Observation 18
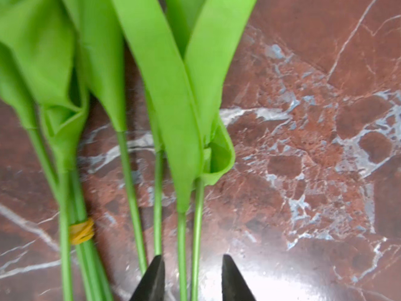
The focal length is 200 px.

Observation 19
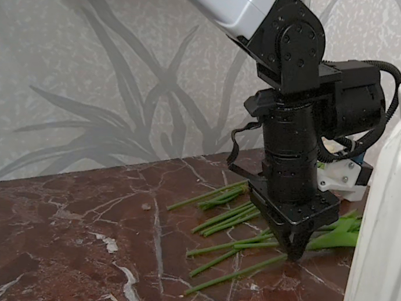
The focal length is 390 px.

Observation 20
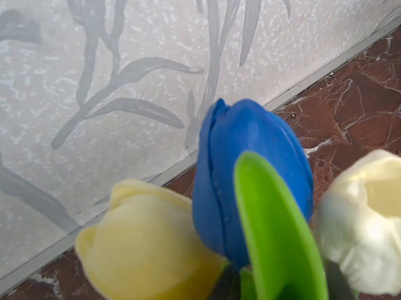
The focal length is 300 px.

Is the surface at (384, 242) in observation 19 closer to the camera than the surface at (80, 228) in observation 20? Yes.
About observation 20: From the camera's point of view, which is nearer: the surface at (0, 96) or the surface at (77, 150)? The surface at (0, 96).
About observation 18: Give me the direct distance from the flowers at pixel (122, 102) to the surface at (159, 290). 84 mm.
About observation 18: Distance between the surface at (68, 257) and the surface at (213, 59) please 125 mm.
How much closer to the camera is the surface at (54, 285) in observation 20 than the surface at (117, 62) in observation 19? 286 mm.
